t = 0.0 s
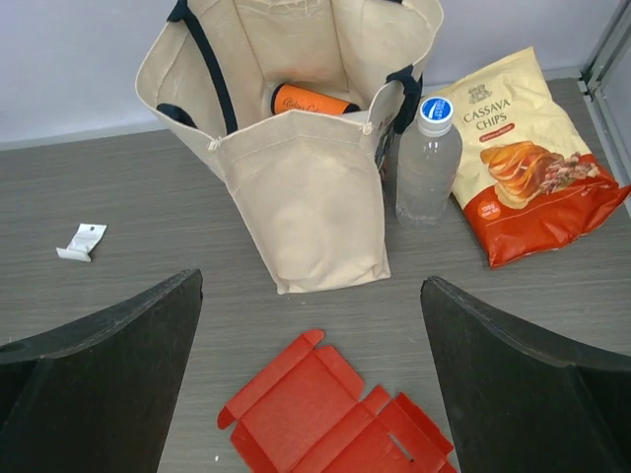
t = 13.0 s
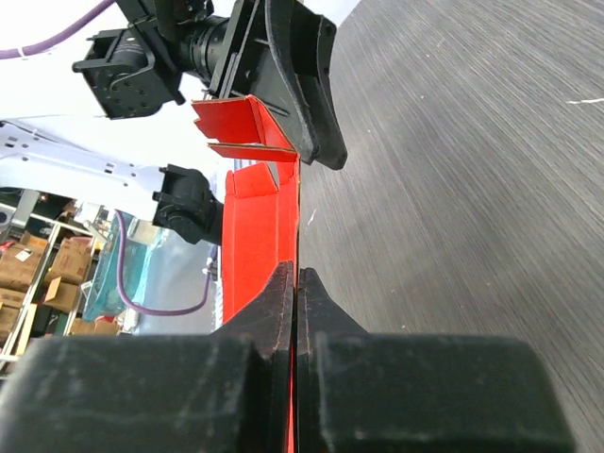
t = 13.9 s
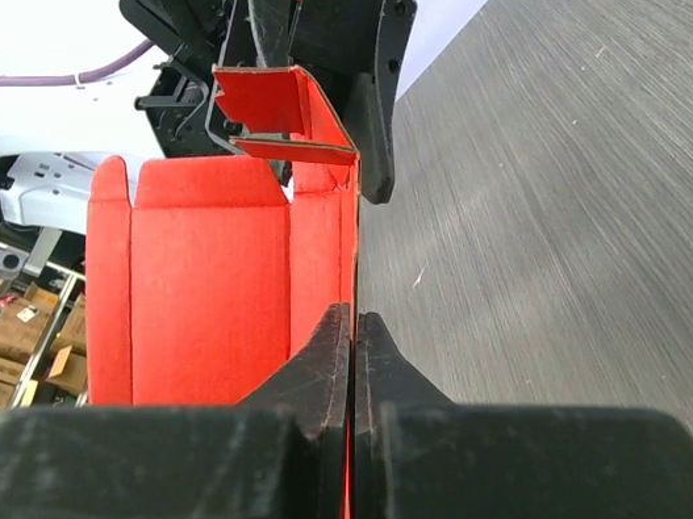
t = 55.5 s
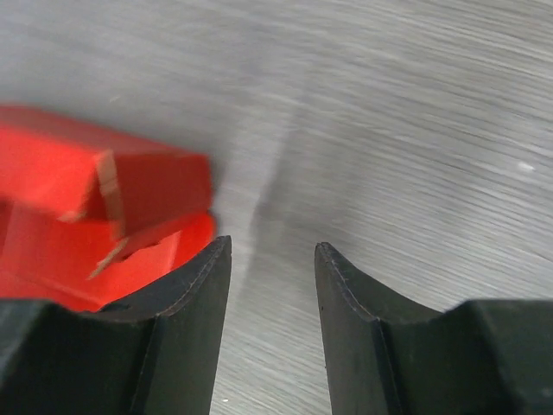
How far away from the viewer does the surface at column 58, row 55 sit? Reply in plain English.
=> Close to 0.20 meters.
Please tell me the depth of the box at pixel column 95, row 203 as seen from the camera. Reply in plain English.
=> The depth is 0.11 meters.
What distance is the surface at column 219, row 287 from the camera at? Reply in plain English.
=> The surface at column 219, row 287 sits about 0.12 meters away.
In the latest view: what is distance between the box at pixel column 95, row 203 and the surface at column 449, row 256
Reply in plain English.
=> Close to 0.16 meters.
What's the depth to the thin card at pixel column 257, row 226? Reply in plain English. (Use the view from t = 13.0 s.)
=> Depth: 0.22 meters.
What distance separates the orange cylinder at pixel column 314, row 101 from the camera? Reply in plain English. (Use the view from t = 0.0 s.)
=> Looks like 0.58 meters.
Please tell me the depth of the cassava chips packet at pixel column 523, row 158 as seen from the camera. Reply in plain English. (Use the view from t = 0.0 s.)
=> 0.50 meters from the camera.
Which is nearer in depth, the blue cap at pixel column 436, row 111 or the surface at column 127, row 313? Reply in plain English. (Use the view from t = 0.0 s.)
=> the surface at column 127, row 313
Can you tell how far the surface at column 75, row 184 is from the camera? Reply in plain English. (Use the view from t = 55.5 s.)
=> About 0.11 meters.
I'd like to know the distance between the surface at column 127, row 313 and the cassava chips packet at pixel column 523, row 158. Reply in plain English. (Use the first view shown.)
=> That's roughly 0.53 meters.
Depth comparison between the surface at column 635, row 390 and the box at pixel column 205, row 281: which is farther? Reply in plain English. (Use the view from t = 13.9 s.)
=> The farther one is the surface at column 635, row 390.
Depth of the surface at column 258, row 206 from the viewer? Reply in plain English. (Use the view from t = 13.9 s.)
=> That's 0.22 meters.
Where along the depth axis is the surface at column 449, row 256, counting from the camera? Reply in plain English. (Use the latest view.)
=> It's about 0.17 meters away.
